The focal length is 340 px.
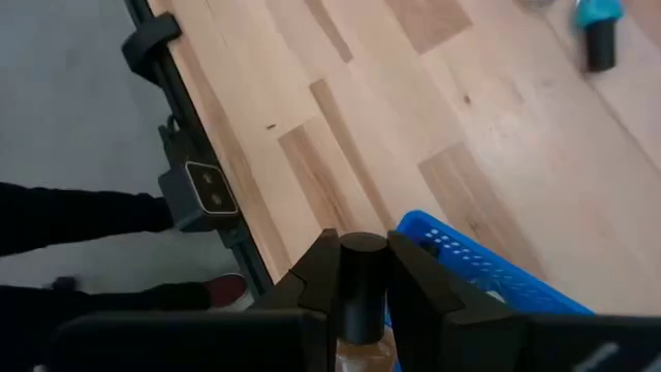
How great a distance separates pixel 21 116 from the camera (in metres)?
1.39

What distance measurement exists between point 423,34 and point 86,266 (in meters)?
1.44

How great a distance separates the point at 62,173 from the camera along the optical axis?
4.284ft

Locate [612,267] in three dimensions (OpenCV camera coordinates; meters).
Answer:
(0.188, 0.053, 0.218)

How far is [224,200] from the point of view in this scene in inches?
10.29

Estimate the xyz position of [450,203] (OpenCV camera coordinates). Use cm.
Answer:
(8.9, 1.2, 24.5)

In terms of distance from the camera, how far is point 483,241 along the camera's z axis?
237 mm

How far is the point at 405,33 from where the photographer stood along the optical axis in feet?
0.88

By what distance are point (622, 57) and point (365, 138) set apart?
0.612 feet

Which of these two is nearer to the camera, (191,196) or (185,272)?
(191,196)

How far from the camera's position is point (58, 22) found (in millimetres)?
1401

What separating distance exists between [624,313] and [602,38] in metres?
0.18

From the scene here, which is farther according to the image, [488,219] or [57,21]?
[57,21]

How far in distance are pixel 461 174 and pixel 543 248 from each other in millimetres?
75

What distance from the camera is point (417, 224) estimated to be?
203 mm

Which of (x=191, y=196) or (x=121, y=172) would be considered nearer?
(x=191, y=196)

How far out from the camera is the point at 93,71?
1.33 meters

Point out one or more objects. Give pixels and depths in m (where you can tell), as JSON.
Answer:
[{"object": "small blue tray", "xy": [485, 271]}, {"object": "red shoe", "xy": [221, 291]}, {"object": "dark-capped bottle", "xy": [360, 284], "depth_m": 0.090}]
